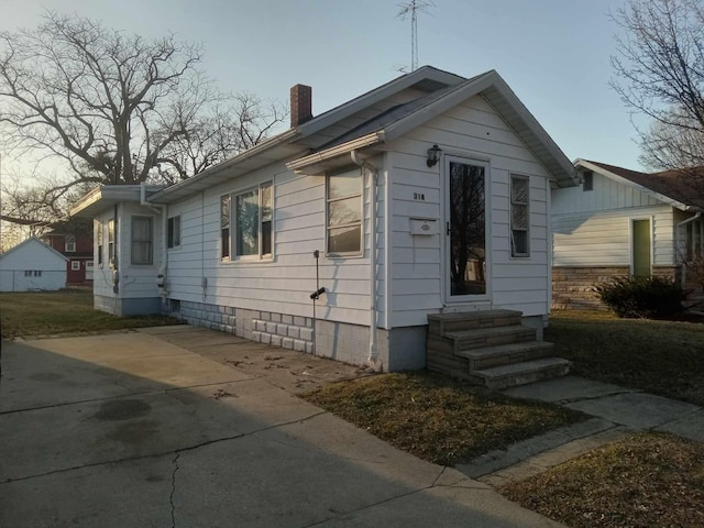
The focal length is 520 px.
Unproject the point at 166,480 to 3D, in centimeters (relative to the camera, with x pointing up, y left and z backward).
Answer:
(-155, 133, -375)

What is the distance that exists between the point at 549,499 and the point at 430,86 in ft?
23.1

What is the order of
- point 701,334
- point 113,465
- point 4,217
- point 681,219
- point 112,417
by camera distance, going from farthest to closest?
1. point 4,217
2. point 681,219
3. point 701,334
4. point 112,417
5. point 113,465

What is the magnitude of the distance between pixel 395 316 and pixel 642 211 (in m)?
12.5

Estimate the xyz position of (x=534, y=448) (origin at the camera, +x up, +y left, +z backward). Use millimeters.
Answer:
(-1536, -1518, -4367)

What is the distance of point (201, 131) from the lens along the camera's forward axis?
3359cm

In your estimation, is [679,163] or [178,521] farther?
[679,163]

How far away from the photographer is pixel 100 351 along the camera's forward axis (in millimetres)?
8727

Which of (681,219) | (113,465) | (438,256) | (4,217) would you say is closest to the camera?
(113,465)

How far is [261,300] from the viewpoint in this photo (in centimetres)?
970

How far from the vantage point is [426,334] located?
6930 millimetres

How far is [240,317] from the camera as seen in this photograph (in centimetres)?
1055

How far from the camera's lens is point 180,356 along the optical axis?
821 centimetres

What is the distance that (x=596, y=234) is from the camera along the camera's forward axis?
55.5 feet

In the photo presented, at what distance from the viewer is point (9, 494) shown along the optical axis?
3.47 meters

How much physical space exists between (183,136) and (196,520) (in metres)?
32.9

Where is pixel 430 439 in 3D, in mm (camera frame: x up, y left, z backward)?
(-1508, -676, -4504)

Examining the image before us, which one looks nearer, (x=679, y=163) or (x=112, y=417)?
(x=112, y=417)

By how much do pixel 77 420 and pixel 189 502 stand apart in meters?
2.26

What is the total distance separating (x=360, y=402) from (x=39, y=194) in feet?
95.1

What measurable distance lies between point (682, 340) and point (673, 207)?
800 cm

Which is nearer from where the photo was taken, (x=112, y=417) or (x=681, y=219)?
(x=112, y=417)

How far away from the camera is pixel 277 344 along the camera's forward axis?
9.20 meters
